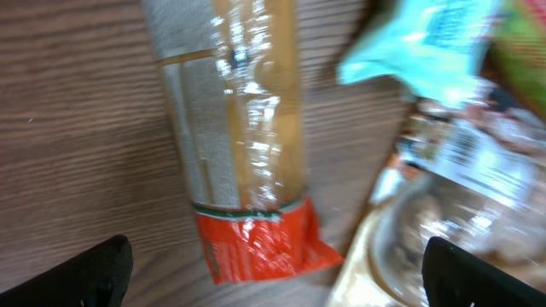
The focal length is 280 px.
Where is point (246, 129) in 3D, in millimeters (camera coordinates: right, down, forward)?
(-13, -12, 135)

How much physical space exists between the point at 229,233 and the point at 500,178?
0.166 metres

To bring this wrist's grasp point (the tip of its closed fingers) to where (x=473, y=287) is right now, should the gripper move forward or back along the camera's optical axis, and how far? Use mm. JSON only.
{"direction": "back", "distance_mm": 26}

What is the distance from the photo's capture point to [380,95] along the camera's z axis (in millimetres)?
186

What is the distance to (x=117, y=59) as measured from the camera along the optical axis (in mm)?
161

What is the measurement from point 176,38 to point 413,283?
20.6 centimetres

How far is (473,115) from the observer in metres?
0.173

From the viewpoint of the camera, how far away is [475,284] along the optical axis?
0.068 m

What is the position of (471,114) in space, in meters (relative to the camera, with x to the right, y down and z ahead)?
(0.124, -0.025, 0.173)

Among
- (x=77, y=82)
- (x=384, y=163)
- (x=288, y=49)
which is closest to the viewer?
(x=288, y=49)

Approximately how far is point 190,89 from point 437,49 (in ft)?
0.400

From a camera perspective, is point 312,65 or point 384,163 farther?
point 384,163

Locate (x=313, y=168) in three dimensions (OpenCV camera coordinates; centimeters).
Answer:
(2.7, 1.0, 19.3)

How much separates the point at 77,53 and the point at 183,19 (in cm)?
7.8

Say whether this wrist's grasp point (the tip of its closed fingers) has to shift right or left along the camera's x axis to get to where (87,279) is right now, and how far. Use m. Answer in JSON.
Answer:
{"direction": "left", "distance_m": 0.046}

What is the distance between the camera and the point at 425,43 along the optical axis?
5.23 inches

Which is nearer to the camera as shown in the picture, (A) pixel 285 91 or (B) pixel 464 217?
(A) pixel 285 91

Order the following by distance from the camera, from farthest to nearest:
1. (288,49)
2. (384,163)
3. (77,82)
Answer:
1. (384,163)
2. (77,82)
3. (288,49)

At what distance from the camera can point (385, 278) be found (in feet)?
0.622

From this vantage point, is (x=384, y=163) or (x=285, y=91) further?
(x=384, y=163)

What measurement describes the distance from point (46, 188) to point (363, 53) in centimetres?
20.5

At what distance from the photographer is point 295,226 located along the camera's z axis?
15.2cm

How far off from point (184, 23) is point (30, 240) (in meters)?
0.176

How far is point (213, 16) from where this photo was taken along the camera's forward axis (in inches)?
4.86

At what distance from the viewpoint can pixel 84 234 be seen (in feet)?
0.607

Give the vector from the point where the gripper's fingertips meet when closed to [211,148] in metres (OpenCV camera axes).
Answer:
(-0.030, -0.036, 0.042)

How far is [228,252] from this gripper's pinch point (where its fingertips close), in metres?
0.061
